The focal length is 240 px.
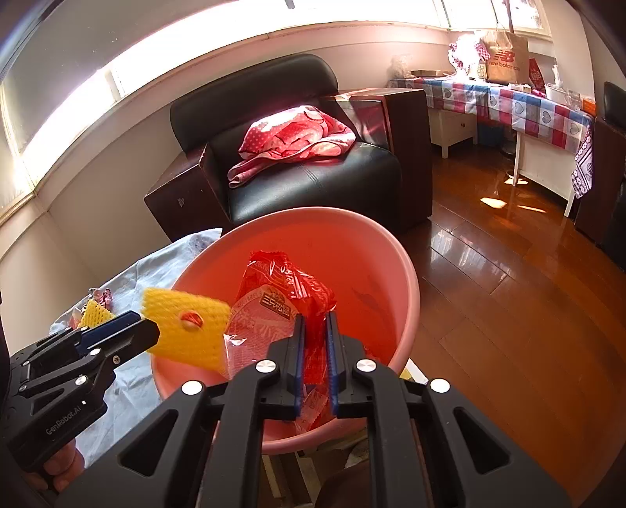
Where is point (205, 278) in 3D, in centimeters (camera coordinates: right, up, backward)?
(-11.7, -2.3, -24.3)

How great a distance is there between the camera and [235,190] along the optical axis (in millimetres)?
773

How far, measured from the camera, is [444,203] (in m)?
0.981

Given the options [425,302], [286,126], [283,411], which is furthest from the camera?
[286,126]

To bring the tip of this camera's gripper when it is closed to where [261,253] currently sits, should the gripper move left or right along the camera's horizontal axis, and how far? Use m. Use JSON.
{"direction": "left", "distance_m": 0.036}

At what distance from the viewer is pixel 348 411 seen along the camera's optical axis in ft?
0.217

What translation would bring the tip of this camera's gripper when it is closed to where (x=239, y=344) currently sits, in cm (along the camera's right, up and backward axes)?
(-5.2, -2.2, -2.1)

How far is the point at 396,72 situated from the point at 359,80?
316 mm

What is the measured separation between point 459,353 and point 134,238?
1.646 metres

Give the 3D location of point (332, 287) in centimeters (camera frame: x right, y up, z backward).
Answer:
(2.3, -3.7, -29.7)

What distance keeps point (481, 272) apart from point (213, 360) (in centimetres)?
82.8

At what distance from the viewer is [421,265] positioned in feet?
2.567

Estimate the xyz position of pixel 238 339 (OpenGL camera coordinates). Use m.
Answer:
(-0.052, -0.056, -0.152)

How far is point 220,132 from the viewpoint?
90.2cm

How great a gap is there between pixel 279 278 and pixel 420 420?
10.9 cm

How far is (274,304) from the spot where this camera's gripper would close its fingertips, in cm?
3.2

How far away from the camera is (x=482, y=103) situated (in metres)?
0.793

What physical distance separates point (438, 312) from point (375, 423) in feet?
2.278

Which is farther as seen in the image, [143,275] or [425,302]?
[425,302]

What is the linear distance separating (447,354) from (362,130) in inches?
31.31

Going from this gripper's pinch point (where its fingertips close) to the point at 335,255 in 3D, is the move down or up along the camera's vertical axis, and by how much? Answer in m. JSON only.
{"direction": "up", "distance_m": 0.039}

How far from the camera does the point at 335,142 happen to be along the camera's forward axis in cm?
72.6

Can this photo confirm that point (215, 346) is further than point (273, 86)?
No

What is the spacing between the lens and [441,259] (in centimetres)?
77.4

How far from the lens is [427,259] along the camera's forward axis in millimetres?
793

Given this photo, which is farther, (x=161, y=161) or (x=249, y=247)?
(x=161, y=161)

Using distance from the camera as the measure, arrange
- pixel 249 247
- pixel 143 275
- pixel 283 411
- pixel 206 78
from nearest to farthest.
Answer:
pixel 283 411, pixel 249 247, pixel 143 275, pixel 206 78
